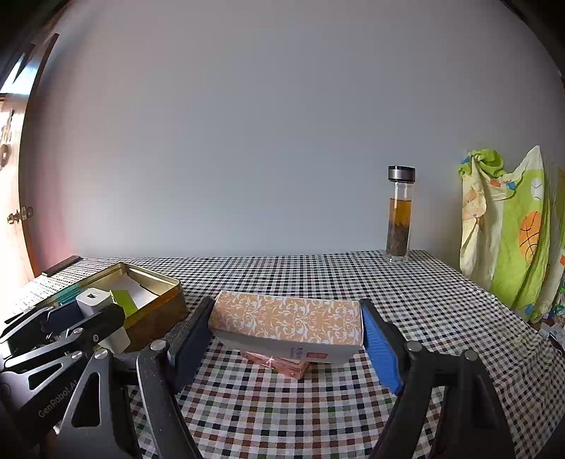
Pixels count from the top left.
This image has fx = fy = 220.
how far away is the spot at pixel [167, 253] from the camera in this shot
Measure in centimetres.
It's 51.6 centimetres away.
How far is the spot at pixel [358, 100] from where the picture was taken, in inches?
Depth: 16.3 inches.
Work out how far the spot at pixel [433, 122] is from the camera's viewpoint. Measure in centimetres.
About 42.3 centimetres from the camera.
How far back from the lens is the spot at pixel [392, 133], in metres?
Close to 0.436 metres.
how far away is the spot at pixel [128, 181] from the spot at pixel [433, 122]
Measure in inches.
About 33.0 inches.
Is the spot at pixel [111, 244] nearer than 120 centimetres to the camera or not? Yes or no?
yes
